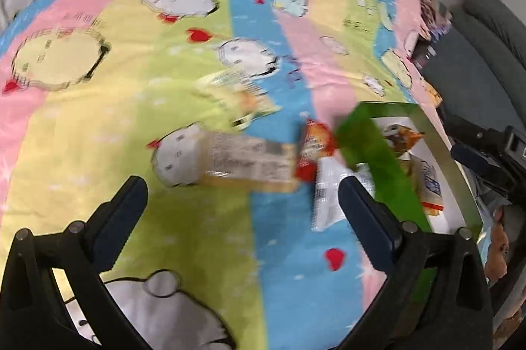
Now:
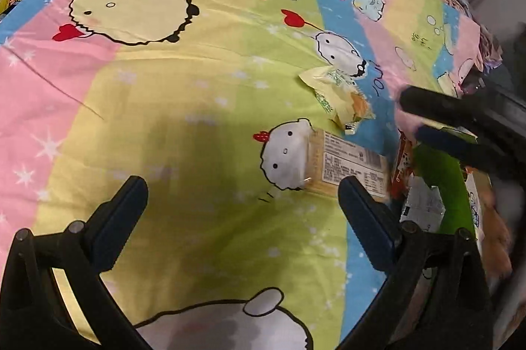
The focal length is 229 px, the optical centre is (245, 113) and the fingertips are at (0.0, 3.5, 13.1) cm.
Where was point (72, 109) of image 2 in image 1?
[18, 143]
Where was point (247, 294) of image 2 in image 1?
[144, 274]
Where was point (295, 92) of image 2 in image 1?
[191, 102]
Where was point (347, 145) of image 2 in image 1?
[239, 140]
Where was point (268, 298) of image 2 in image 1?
[166, 280]
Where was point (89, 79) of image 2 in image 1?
[28, 120]
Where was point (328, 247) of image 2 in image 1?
[230, 236]
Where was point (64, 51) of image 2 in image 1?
[10, 102]
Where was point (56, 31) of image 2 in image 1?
[3, 87]
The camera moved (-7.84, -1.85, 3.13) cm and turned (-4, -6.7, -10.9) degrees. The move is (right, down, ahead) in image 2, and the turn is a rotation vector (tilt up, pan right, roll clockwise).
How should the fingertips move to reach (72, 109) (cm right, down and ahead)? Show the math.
Match in image 1: (18, 143)
Lens distortion: too large to triangulate
Depth ≈ 13.3 cm
Right of the camera ≈ -12.6 cm
Down from the camera ≈ -0.3 cm
From the fingertips = (right, down, depth) − fingertips = (-12.6, -0.3, 13.3) − (0.0, 3.5, 13.1) = (-12.6, -3.8, 0.2) cm
Would the fingertips close on that exact spot? no
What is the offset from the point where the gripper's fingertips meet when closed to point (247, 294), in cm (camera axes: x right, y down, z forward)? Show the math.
Match in image 1: (144, 274)
Lens distortion: too large to triangulate
Depth ≈ 11.5 cm
Right of the camera ≈ 0.2 cm
Down from the camera ≈ 11.9 cm
From the fingertips = (right, down, depth) − fingertips = (0.2, 11.9, 11.5) − (0.0, 3.5, 13.1) = (0.2, 8.4, -1.6) cm
Would the fingertips close on that exact spot? no
